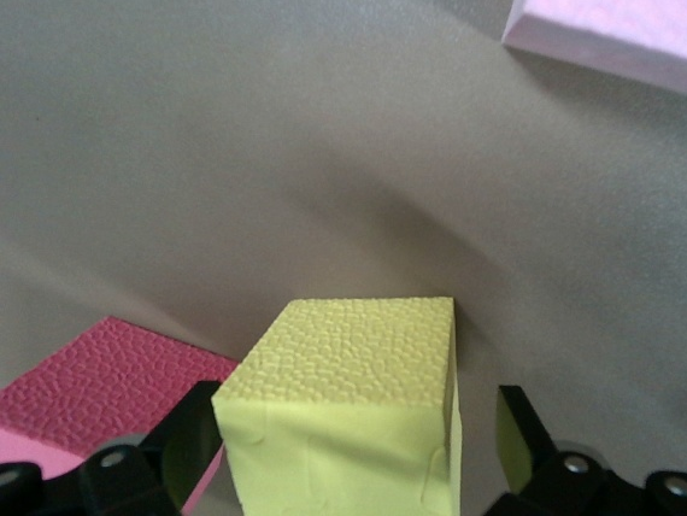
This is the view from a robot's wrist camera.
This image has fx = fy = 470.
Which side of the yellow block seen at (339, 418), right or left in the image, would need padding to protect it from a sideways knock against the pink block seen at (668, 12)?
Right
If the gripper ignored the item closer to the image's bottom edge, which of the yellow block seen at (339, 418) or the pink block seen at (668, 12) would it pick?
The pink block
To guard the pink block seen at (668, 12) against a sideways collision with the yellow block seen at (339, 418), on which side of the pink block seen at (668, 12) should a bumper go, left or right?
Left
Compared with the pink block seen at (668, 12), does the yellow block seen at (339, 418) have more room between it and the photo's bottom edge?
No
